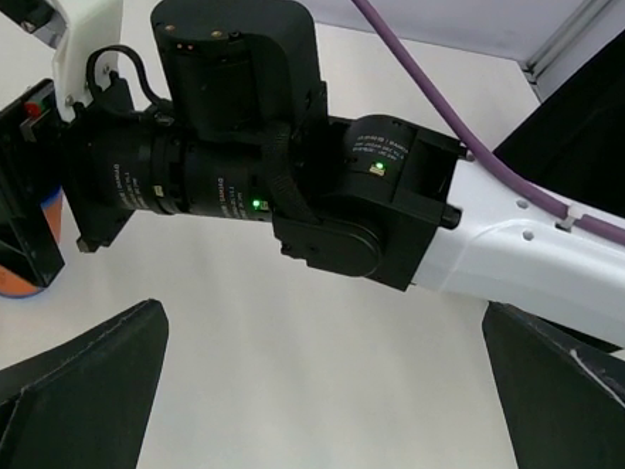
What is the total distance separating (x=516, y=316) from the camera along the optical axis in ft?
0.427

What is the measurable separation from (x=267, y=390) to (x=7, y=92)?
0.367 metres

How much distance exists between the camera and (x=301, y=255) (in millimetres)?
282

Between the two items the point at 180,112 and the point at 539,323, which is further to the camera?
the point at 180,112

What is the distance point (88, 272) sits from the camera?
46.9cm

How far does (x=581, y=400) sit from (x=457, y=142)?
0.211 m

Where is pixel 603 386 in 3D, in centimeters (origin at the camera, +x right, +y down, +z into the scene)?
(4.7, 2.5, 8.7)

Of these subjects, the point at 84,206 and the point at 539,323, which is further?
the point at 84,206

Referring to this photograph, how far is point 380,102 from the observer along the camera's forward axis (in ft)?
2.458

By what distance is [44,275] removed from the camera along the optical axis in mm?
320

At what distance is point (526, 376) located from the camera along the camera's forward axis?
120 mm

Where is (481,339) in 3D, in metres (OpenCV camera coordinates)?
(0.186, 0.116, 0.600)

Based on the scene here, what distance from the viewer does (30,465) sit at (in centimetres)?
8.4

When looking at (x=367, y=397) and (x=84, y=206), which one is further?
(x=367, y=397)

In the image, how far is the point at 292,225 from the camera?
0.883 ft

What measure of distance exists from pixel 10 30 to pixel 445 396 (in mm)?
571

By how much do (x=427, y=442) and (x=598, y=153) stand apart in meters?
0.306

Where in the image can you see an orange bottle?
(10, 277)
